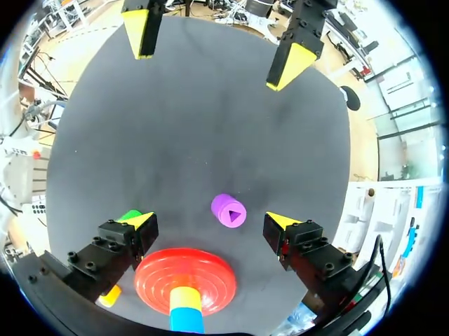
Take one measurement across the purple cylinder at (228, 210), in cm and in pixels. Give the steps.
Actual span ≈ 3.1 cm
Opposite edges: (220, 223), (236, 199)
Span in the image = √((236 − 220)² + (223 − 199)²) = 29 px
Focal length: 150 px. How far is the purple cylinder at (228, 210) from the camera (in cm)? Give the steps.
Depth = focal length × actual span / span in the image = 150 × 3.1 / 29 = 16.0 cm
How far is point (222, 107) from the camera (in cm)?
21.2
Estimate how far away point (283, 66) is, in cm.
6.8
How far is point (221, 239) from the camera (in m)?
0.198
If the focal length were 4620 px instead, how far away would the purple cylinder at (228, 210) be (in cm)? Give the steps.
Depth = focal length × actual span / span in the image = 4620 × 3.1 / 29 = 493.9 cm
